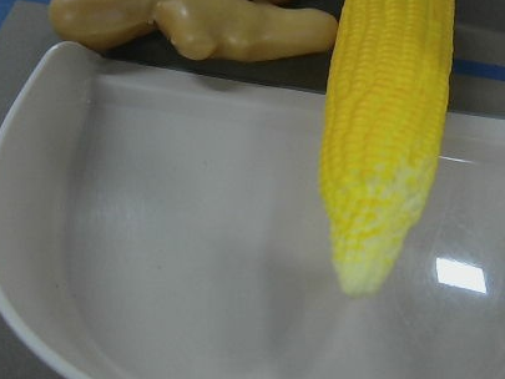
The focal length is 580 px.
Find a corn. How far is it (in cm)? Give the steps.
Location: (392, 56)
Edges: (325, 111), (443, 125)
Size in the image = √((443 - 325)² + (125 - 111)²) = 119 px
Physical size ≈ 4.4 cm
Distance = focal length · physical size / size in the image = 580 · 4.4 / 119 = 21.4 cm
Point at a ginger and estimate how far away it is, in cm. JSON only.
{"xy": [97, 10], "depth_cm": 25.8}
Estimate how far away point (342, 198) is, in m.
0.193
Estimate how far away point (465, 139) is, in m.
0.260
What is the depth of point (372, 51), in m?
0.230
